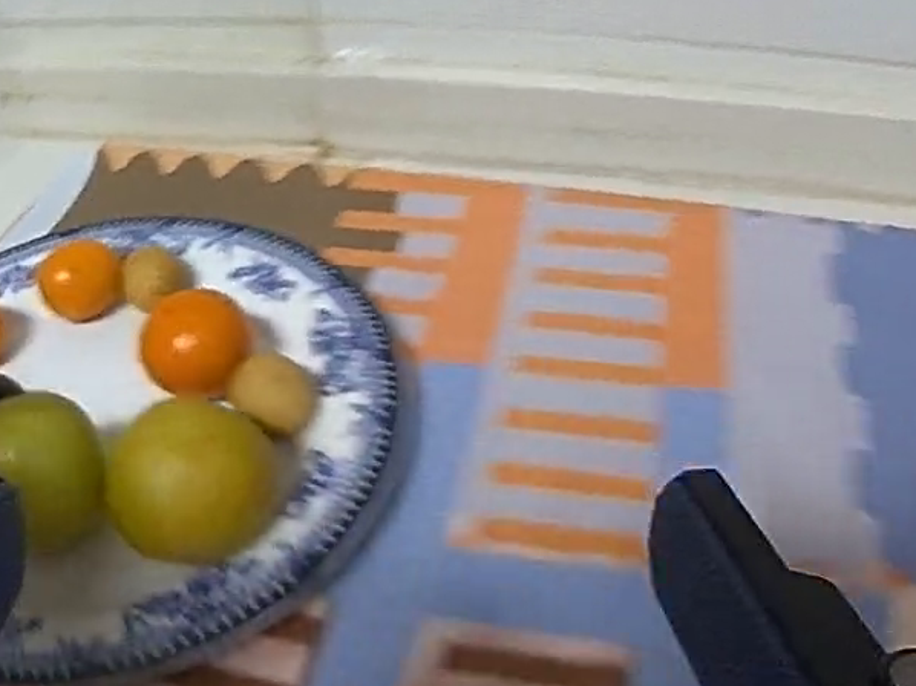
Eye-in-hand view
(1) Does the yellow-green fruit at <190, 472> measure under 3 centimetres across? Reply YES or NO.
Solution: NO
(2) Looking at the picture, is the plate at <97, 610> down or up from the large orange at <190, 348>? Just say which.
Solution: Down
(3) With respect to the picture, does the plate at <97, 610> head down or up to reach the yellow-green fruit at <190, 472>?
Solution: Up
(4) To be horizontally centred in the wrist-camera photo, does the plate at <97, 610> need to move right or left?
Solution: Right
(5) Without touching the camera, which way should the large orange at <190, 348> be moved sideways so that it's centred horizontally in the frame?
Solution: Right
